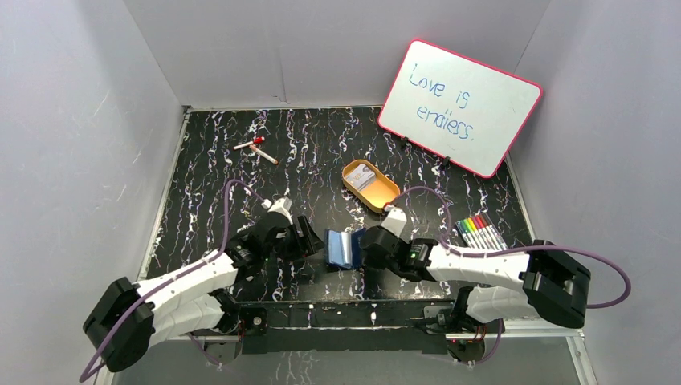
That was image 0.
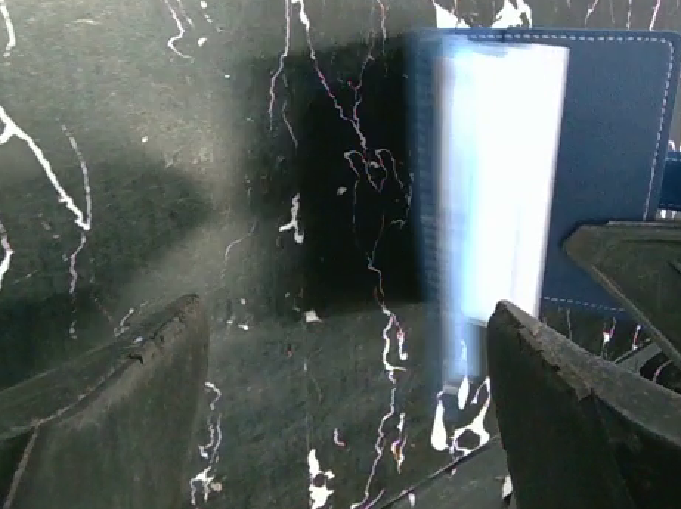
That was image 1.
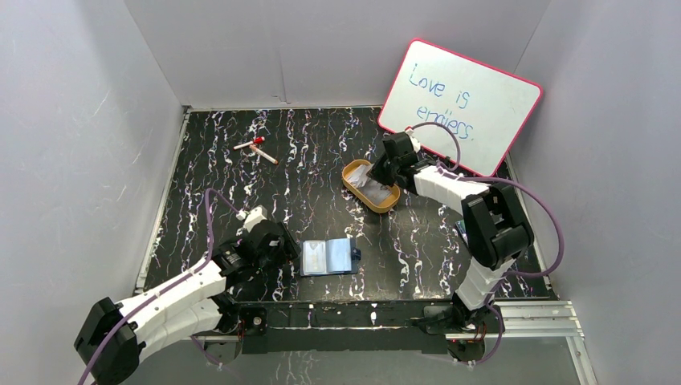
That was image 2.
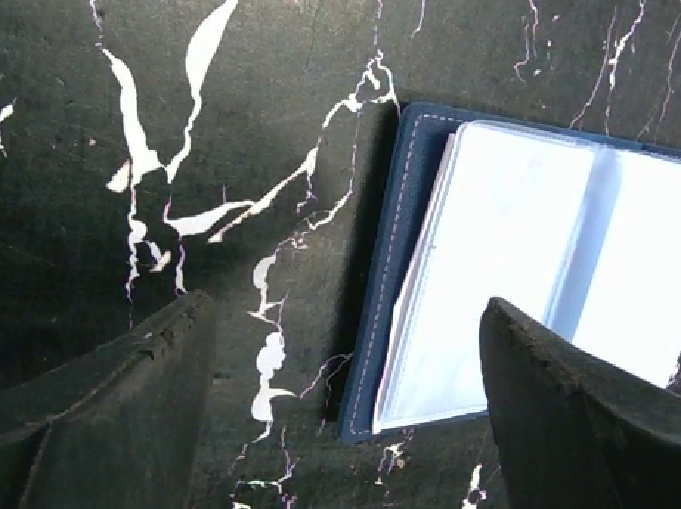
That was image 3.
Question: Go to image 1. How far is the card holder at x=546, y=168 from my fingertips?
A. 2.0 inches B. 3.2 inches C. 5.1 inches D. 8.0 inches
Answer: B. 3.2 inches

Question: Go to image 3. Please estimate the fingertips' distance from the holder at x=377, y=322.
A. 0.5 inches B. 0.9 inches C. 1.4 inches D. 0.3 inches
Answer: C. 1.4 inches

